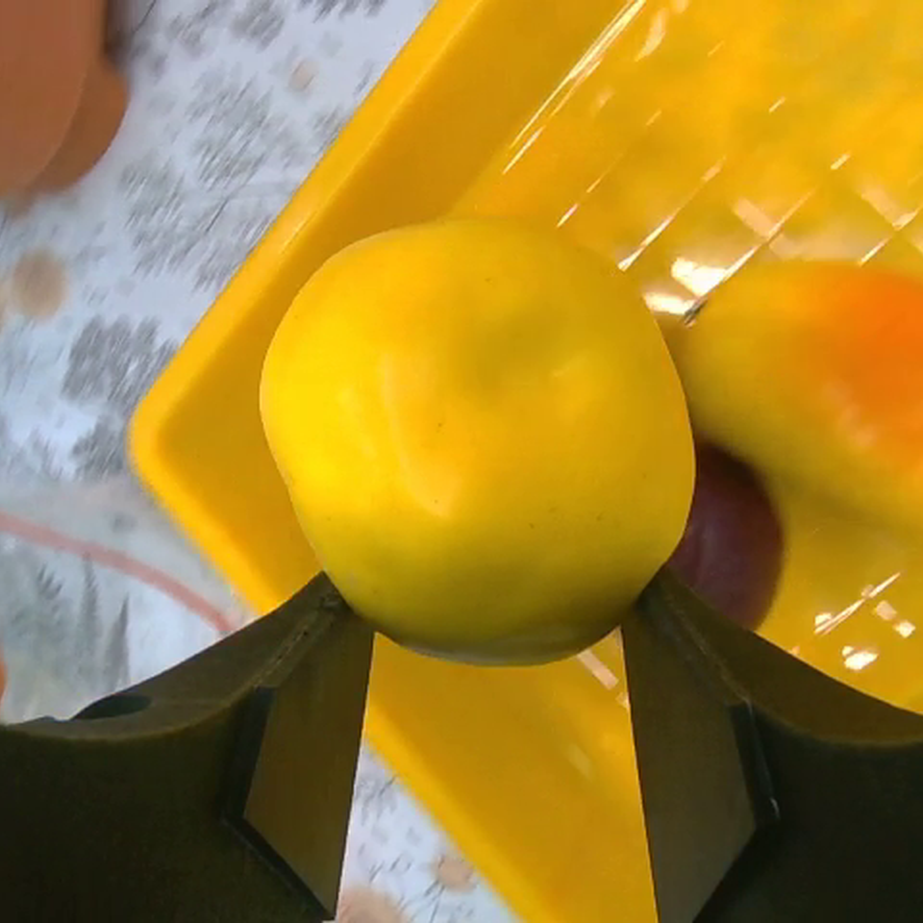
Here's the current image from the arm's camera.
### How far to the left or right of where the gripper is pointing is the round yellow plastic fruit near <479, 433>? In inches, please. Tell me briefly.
Estimate: 0.1 inches to the left.

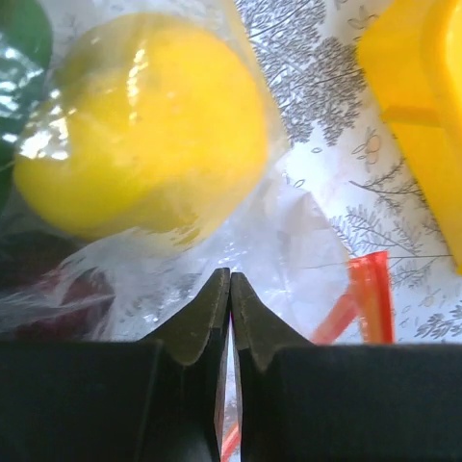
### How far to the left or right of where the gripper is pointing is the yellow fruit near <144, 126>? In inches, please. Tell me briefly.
Estimate: 0.9 inches to the left.

